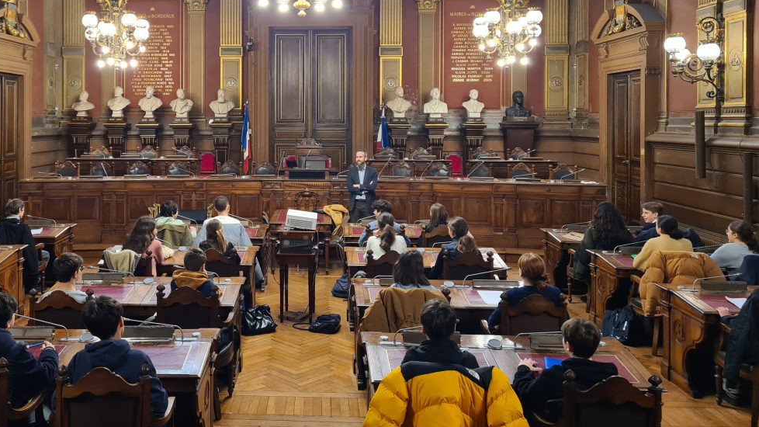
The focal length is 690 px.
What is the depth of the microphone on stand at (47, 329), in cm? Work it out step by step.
Edges: (14, 322), (82, 329)
Physical size ≈ 41.1 cm
Size in the image = sqrt((82 - 14)^2 + (329 - 322)^2) = 68 px
Distance = focal length * physical size / size in the image = 690 * 41.1 / 68 = 417.0 cm
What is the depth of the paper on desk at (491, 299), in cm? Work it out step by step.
Edges: (476, 290), (502, 291)
Physical size ≈ 18.4 cm
Size in the image = sqrt((502 - 476)^2 + (291 - 290)^2) = 26 px
Distance = focal length * physical size / size in the image = 690 * 18.4 / 26 = 488.3 cm
